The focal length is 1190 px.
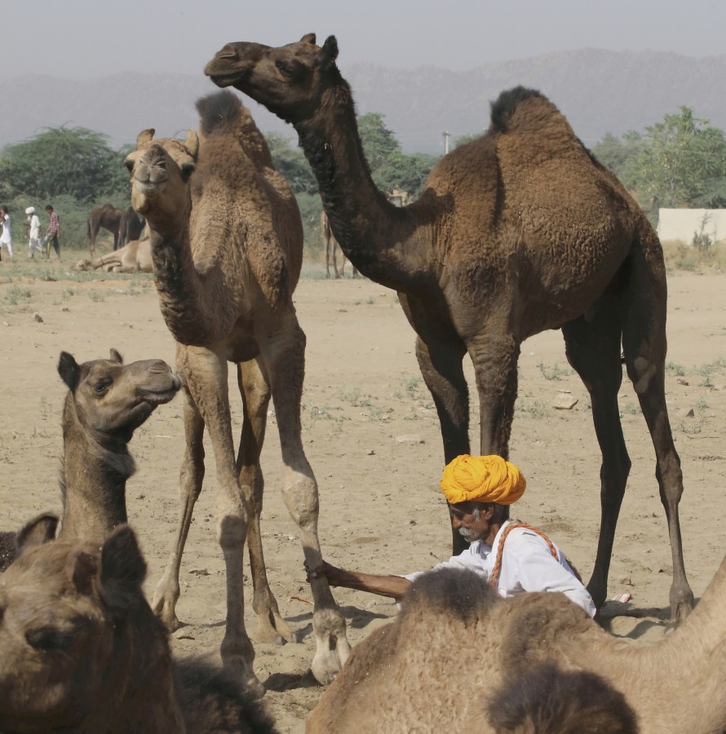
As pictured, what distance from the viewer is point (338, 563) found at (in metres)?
6.93

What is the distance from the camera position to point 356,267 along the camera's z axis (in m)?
5.65

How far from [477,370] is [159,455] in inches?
173

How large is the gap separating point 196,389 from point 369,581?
1.65 m

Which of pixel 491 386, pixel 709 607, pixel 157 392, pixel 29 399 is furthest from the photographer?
pixel 29 399

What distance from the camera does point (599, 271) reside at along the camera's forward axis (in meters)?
6.07

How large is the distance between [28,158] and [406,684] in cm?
4641

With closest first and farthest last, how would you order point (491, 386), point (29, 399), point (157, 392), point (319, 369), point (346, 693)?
1. point (346, 693)
2. point (157, 392)
3. point (491, 386)
4. point (29, 399)
5. point (319, 369)

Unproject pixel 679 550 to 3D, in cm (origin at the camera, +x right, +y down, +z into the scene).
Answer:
(169, 98, 637)

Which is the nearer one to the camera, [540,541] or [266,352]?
[540,541]

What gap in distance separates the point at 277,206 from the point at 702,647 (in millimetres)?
4048

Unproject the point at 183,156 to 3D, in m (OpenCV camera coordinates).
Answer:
(-0.75, -0.88, 4.98)

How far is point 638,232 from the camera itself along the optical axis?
643 centimetres

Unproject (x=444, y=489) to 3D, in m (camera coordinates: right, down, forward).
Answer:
(0.28, 0.43, 4.13)

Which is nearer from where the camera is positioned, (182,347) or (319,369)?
(182,347)

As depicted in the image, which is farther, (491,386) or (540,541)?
(491,386)

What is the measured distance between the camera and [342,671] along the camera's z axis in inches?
119

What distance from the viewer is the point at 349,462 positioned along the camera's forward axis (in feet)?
31.5

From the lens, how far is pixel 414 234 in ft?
18.5

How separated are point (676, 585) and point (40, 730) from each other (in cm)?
440

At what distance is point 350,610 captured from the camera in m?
6.36

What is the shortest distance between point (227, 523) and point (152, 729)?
259 centimetres

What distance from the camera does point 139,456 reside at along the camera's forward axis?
9406 millimetres
